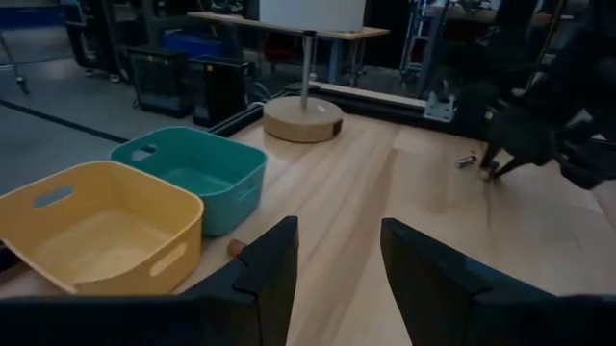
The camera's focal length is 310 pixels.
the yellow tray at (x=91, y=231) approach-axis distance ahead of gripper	0.17 m.
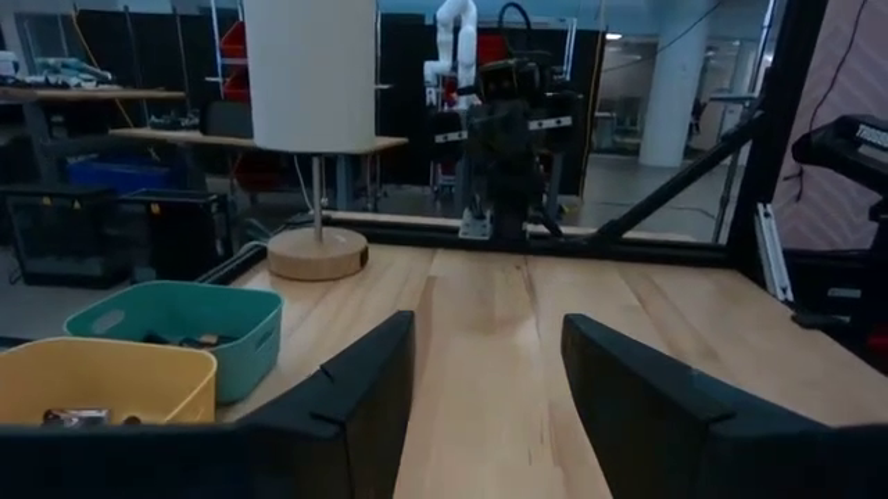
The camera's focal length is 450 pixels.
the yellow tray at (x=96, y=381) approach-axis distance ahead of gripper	0.19 m.
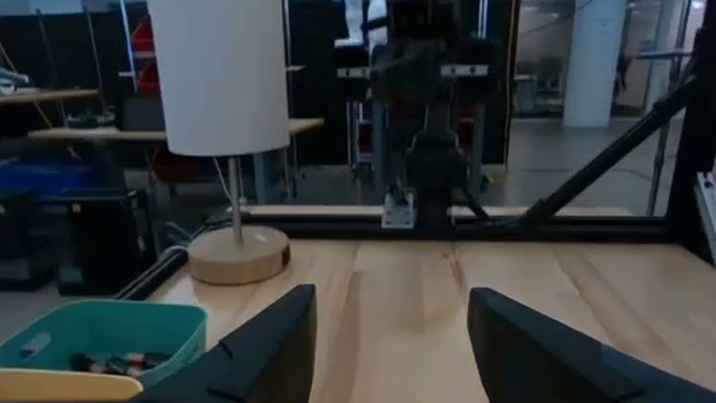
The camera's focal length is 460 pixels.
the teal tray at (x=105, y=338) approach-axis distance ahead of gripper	0.28 m.
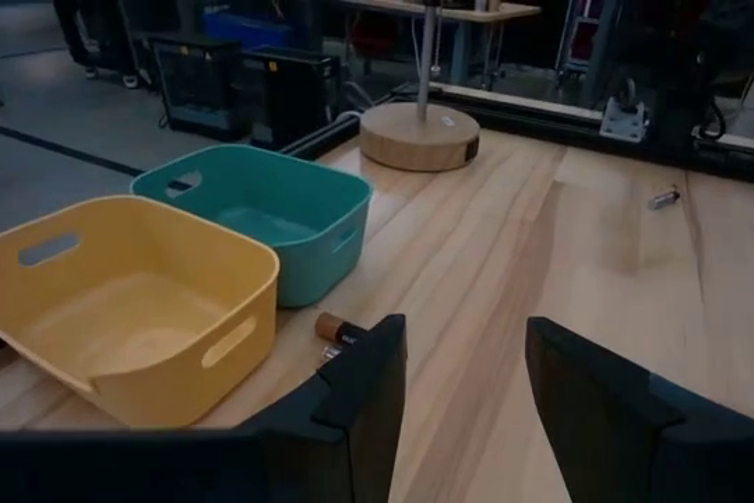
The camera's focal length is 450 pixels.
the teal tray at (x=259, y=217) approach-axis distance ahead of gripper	0.28 m.
